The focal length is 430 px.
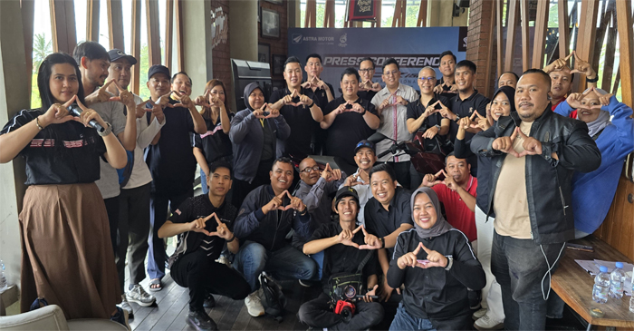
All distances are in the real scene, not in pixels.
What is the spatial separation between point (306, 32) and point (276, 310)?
6931mm

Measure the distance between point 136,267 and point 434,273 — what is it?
230 centimetres

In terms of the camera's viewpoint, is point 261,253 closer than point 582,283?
No

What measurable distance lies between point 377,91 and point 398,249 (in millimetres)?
2125

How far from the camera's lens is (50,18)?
11.5ft

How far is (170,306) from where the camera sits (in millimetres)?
3361

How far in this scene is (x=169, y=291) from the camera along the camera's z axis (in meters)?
3.59

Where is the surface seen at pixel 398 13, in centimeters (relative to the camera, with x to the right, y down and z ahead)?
(229, -425, 1196)

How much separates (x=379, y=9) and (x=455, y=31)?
3.98 metres

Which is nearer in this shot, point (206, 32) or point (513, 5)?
point (513, 5)

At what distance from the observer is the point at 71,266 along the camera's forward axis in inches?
94.7

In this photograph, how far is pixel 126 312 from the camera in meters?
2.78

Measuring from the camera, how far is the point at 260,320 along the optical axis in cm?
321

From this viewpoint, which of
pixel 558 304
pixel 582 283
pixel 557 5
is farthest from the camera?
pixel 557 5

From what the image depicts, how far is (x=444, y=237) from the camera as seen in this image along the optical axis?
8.85ft

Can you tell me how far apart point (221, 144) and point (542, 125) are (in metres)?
2.64

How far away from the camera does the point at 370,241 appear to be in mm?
2902

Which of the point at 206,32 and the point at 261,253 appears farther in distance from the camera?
the point at 206,32

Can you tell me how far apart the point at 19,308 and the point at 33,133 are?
1.17 m

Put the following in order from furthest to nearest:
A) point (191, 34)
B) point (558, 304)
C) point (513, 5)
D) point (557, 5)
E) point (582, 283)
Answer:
point (191, 34), point (513, 5), point (557, 5), point (558, 304), point (582, 283)

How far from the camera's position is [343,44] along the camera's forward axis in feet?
29.1

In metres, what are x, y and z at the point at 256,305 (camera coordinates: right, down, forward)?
(-0.46, 1.07, 3.27)

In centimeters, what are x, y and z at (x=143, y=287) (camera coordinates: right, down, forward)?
(-142, 100, 350)
